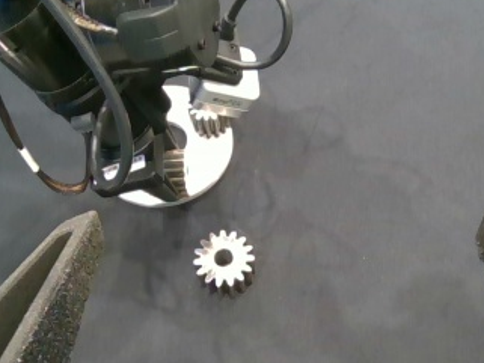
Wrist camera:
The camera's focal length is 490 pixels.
the smaller gear at (x=226, y=258) aperture needed ... 4.9 cm
the smaller gear at (x=226, y=258) range from camera ... 42.8 cm
depth at the white disc at (x=205, y=149) ... 46.9 cm
